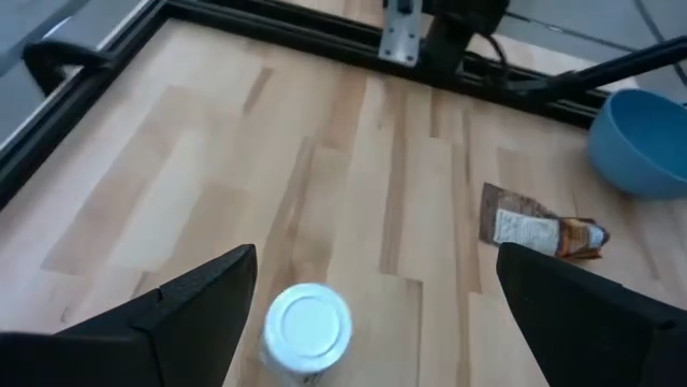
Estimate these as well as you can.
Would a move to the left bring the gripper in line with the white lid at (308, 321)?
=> Yes
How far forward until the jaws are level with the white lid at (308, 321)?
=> 1.9 inches
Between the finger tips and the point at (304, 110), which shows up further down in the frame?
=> The finger tips
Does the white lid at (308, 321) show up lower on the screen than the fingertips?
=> Yes
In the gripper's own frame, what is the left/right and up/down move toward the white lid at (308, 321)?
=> 1.2 inches to the left, 2.6 inches down
